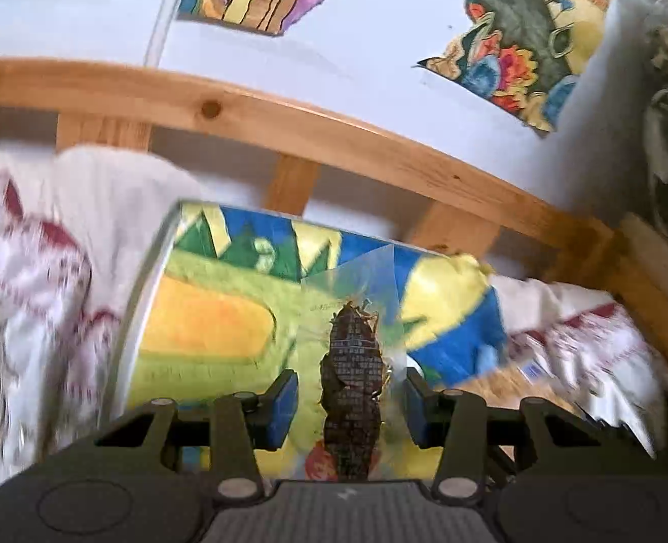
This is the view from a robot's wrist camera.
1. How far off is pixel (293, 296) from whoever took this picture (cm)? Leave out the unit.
36.5
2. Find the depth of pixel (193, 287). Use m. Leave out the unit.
0.335
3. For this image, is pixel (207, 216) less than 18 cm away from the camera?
no
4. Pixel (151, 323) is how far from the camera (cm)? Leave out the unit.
29.7
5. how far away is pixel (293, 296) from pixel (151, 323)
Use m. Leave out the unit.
0.138
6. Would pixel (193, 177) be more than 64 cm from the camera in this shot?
no
